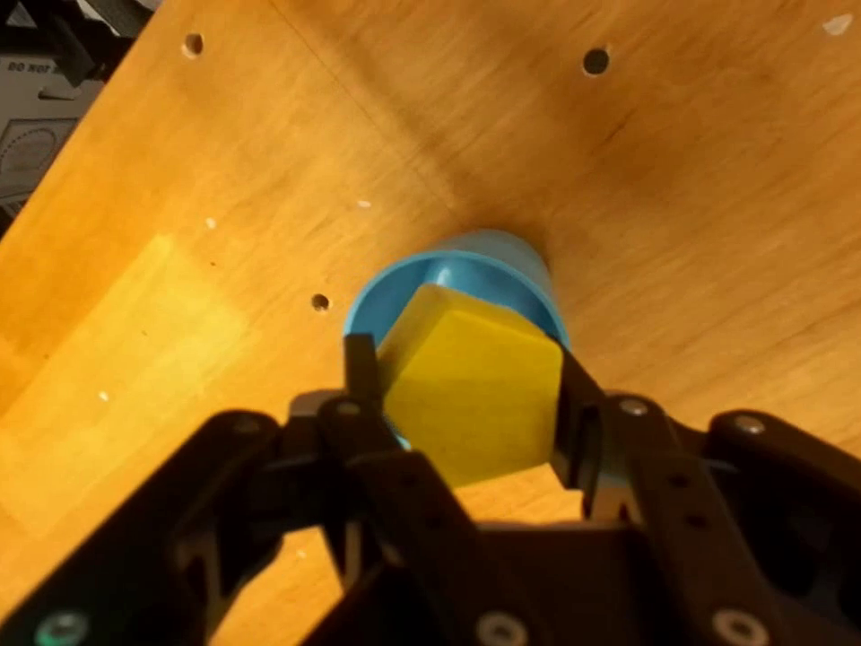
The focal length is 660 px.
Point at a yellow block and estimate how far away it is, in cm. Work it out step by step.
Position in the image: (468, 360)
Edge pixels: (383, 378), (557, 398)
Size in pixels = √((557 − 383)² + (398 − 378)²) = 175 px
True size ≈ 3.8 cm
Depth = focal length × true size ÷ size in pixels = 660 × 3.8 ÷ 175 = 14.3 cm
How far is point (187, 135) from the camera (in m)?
0.320
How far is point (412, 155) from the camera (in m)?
0.282
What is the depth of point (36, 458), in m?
0.456
